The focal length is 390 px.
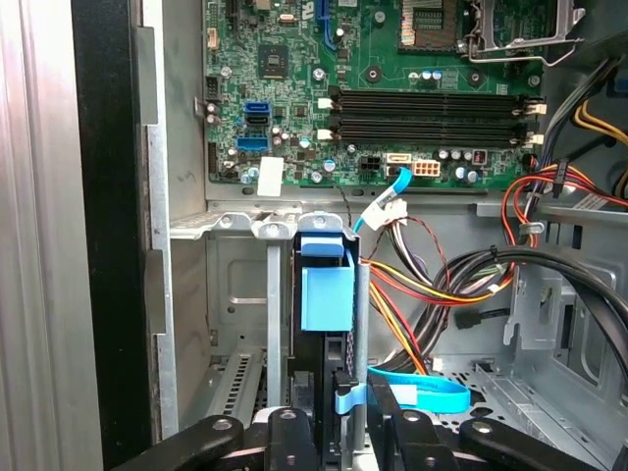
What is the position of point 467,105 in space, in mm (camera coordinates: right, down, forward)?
(110, -97, 275)

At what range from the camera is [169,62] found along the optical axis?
8.23 inches

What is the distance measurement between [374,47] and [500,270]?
18.6 cm

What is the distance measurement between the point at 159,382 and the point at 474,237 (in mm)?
254

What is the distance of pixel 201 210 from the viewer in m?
0.277

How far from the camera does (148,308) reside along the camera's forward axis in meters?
0.139

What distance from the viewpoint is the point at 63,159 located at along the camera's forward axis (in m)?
0.297

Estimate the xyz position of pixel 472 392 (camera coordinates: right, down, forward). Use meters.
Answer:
(0.118, 0.113, 0.287)

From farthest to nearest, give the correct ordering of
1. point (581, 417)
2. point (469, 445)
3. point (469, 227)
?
point (469, 227) → point (581, 417) → point (469, 445)

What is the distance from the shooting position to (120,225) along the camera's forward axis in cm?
13.1

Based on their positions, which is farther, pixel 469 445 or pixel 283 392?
pixel 283 392

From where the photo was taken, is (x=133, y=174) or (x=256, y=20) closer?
(x=133, y=174)

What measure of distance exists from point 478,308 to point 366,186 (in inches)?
5.43

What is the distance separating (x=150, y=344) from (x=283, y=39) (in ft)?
0.737

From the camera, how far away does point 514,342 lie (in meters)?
0.324

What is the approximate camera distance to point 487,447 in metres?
0.095

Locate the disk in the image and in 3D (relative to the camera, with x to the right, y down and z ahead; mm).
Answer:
[326,295], at (5, 22, 154)

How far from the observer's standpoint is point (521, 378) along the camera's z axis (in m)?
0.304
